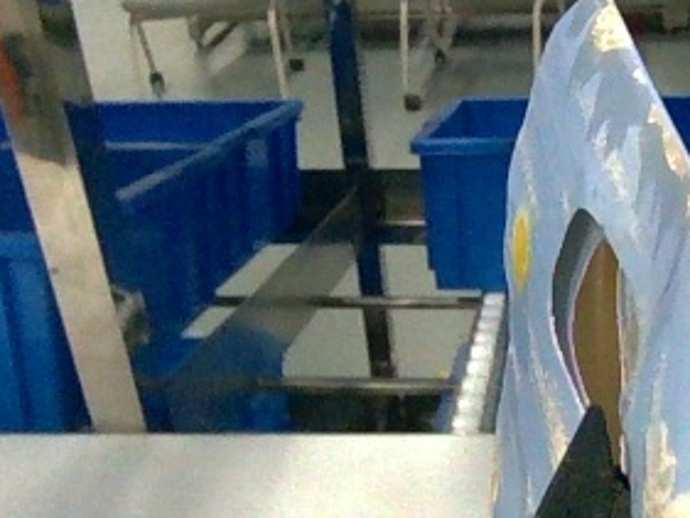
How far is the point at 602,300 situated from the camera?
0.396 ft

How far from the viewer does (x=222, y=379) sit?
0.873m

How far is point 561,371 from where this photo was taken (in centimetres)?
12.7

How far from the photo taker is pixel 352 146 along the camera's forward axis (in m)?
1.352

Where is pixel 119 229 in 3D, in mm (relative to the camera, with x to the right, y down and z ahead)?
(-140, -20, 667)

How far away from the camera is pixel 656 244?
0.283ft

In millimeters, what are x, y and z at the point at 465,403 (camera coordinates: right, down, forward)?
(102, 120, 821)

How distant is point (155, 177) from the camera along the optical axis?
92.1cm

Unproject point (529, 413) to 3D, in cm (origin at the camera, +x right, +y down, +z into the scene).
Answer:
(2.8, 2.3, 14.6)

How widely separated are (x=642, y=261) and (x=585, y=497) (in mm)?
23

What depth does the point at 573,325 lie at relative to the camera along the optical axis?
124 mm

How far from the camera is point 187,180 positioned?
3.255 feet

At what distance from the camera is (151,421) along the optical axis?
71.7cm
